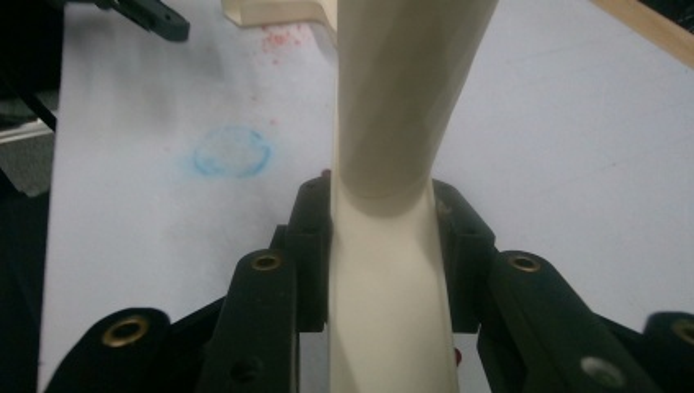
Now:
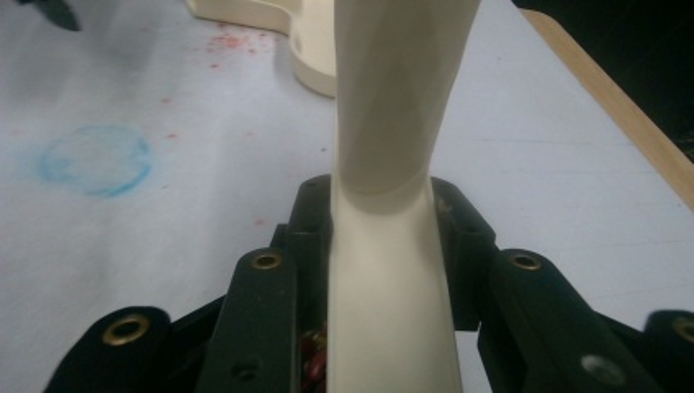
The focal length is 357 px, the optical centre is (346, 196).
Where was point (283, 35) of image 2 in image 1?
[316, 21]
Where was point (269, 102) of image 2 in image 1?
[329, 78]
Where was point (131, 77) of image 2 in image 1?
[220, 87]
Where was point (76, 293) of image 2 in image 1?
[266, 239]
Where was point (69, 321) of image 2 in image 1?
hidden
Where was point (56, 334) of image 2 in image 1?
hidden
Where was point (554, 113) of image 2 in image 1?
[558, 25]
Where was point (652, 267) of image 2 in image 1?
[673, 126]
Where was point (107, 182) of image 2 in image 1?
[246, 166]
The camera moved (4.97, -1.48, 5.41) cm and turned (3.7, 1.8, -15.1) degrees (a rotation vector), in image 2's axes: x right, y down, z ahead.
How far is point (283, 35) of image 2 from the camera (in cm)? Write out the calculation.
Same point in image 1: (316, 21)
Lens distortion: small
Corrected for the turn = (316, 21) rotated by (-3.7, -1.8, 15.1) degrees = (348, 45)
Disparity in x = 348 − 283 = 65 px
Pixels from centre = 348 − 346 = 2 px
Depth = (focal length × move right − pixels from centre × move ahead) / disparity = (357 × 4.97 − 2 × 5.41) / 65 = (1774.29 − 10.82) / 65 = 1763.47 / 65 = 27.1 cm
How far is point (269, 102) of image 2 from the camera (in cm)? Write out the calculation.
Same point in image 1: (329, 78)
Lens distortion: small
Corrected for the turn = (329, 78) rotated by (-3.7, -1.8, 15.1) degrees = (346, 101)
Disparity in x = 346 − 269 = 77 px
Pixels from centre = 346 − 346 = 0 px
Depth = (focal length × move right − pixels from centre × move ahead) / disparity = (357 × 4.97 − 0 × 5.41) / 77 = (1774.29 − 0) / 77 = 1774.29 / 77 = 23.0 cm
